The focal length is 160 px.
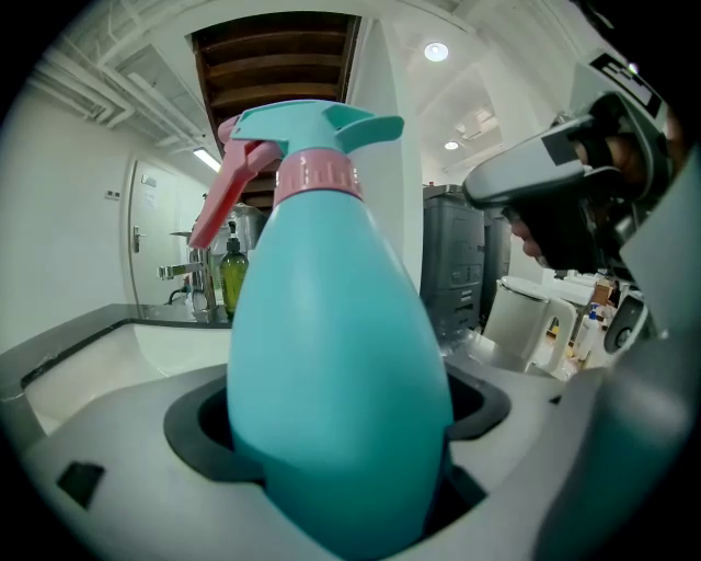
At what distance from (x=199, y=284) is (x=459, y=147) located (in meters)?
9.11

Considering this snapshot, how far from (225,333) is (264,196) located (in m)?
2.36

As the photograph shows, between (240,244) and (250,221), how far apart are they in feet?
0.69

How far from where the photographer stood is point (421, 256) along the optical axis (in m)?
0.66

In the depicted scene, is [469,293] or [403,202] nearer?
[403,202]

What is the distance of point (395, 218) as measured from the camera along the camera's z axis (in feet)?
2.24

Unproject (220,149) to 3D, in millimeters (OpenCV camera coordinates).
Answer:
(-1340, -1335, 1170)

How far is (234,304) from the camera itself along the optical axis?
0.909 feet

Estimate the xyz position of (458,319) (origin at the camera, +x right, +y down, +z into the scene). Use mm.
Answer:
(660, 250, 896)

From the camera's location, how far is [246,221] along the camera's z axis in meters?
1.21

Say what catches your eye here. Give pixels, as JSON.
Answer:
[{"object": "spray bottle", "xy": [329, 362]}, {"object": "pink trigger", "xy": [225, 192]}]

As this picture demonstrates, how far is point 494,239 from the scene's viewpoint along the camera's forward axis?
1.05 m

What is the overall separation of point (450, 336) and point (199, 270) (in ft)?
1.58

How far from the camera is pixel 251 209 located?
48.44 inches

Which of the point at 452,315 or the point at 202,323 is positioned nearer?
the point at 202,323

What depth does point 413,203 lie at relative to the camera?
612 mm

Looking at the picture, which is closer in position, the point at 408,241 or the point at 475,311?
the point at 408,241

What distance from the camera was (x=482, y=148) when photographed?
442.7 centimetres
